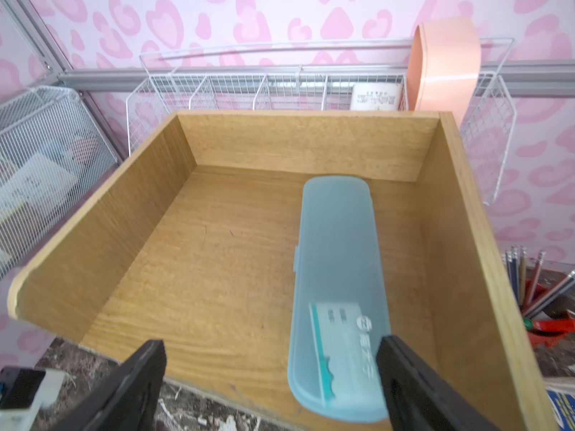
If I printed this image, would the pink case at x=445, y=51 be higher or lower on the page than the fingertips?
The pink case at x=445, y=51 is higher in the image.
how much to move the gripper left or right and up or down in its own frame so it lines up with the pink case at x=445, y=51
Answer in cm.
You'd move 16.6 cm to the right and 11.7 cm up.
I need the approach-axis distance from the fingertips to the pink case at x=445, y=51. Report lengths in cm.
Approximately 21.4 cm.
